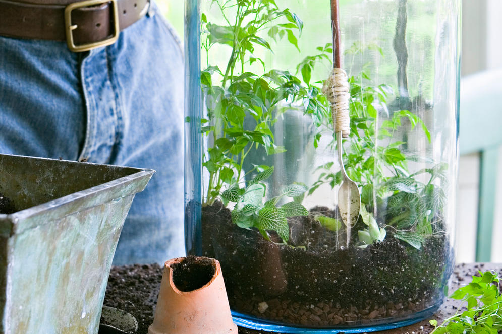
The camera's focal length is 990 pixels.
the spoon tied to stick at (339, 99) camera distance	106.7 centimeters.
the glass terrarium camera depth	108.1 centimeters.
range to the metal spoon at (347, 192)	107.7 centimeters.
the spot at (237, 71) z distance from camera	110.0 centimeters.
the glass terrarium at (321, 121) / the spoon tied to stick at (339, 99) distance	3.3 centimeters.
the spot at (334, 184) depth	108.4 centimeters.
